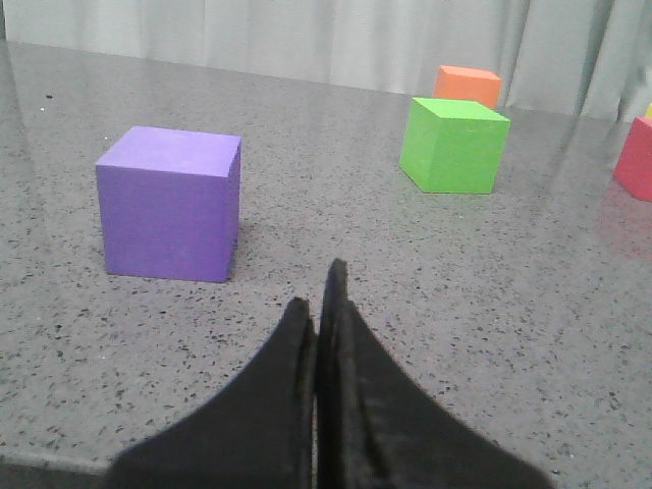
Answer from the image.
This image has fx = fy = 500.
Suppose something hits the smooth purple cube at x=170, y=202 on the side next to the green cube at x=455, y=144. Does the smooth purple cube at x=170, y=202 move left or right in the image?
left
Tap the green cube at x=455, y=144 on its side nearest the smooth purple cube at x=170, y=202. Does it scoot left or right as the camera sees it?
right
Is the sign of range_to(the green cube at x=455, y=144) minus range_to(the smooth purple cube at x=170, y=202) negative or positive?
positive
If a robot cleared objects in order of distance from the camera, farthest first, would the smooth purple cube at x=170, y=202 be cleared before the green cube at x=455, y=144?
no
